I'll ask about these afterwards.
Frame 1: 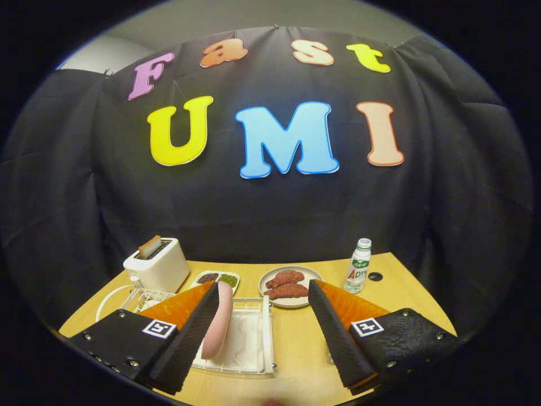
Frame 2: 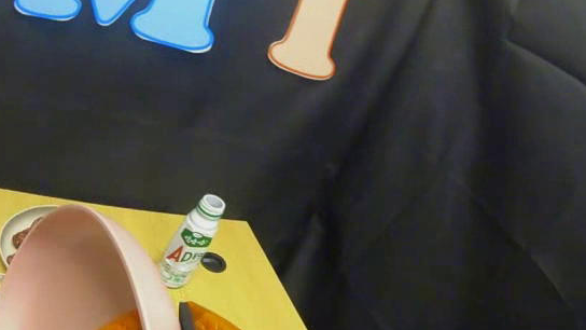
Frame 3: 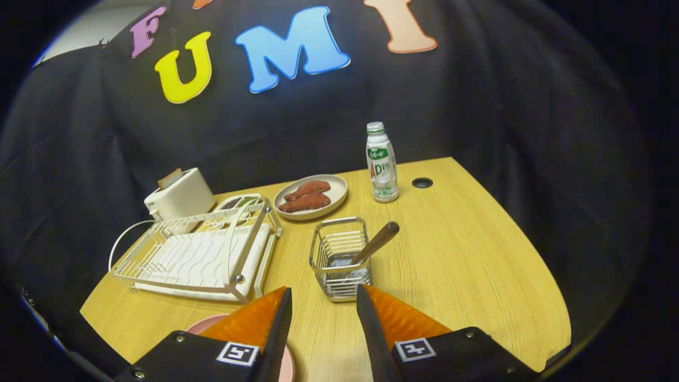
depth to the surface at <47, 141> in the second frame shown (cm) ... 53
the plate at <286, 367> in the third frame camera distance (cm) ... 18
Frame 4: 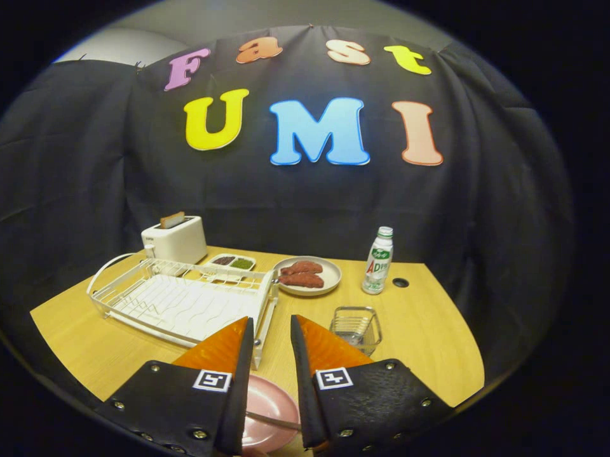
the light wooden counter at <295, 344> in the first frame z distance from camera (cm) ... 30
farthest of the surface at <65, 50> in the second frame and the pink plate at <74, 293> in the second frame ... surface at <65, 50> in the second frame
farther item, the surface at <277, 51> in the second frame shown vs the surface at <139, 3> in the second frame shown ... surface at <277, 51> in the second frame shown
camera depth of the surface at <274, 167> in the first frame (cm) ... 65
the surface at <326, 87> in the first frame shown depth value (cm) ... 56
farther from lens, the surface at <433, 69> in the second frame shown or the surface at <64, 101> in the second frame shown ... surface at <433, 69> in the second frame shown
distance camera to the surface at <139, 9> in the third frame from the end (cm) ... 50
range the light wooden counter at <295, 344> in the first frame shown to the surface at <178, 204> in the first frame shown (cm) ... 69
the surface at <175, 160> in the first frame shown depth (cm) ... 65
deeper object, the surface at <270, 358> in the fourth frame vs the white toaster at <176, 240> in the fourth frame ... white toaster at <176, 240> in the fourth frame
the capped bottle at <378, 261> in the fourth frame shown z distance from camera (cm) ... 50
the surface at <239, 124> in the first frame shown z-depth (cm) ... 62
